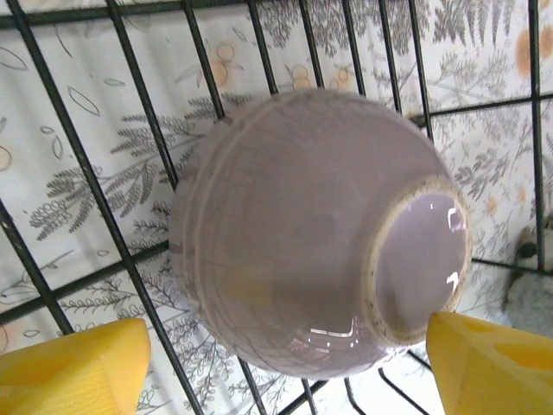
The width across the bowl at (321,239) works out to 9.3 cm.
